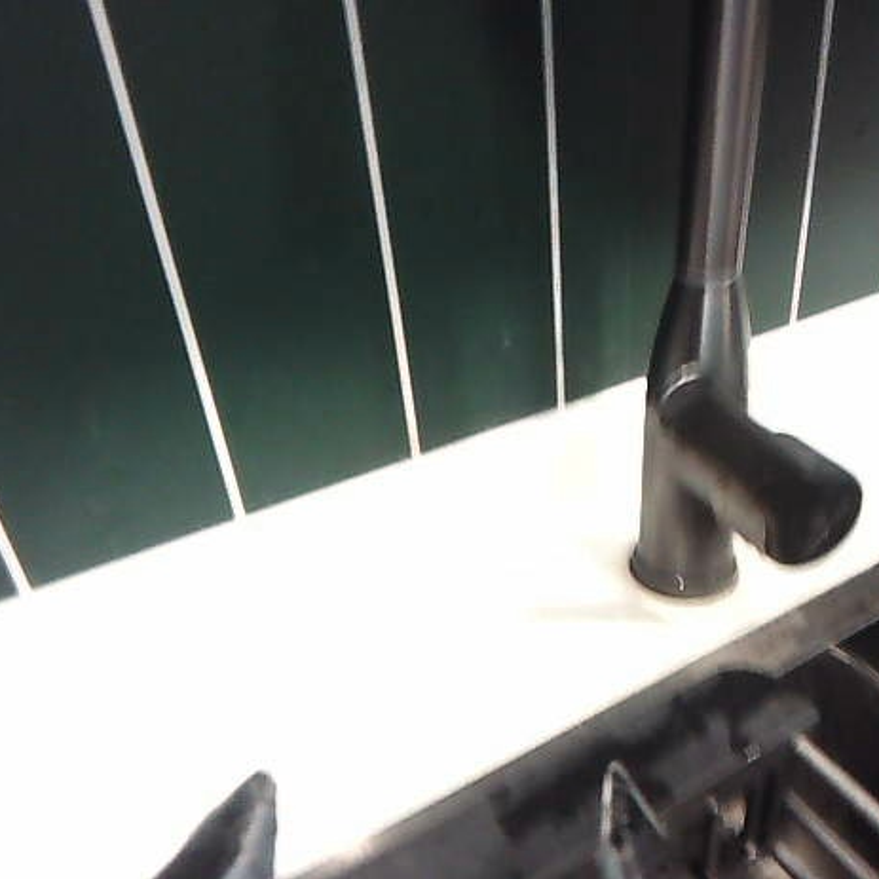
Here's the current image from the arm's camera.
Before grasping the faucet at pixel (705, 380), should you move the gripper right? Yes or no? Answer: Yes
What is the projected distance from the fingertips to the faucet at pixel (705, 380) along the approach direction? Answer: Approx. 0.233 m
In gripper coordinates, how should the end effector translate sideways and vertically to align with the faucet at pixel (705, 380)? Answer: Right by 0.076 m, then down by 0.052 m
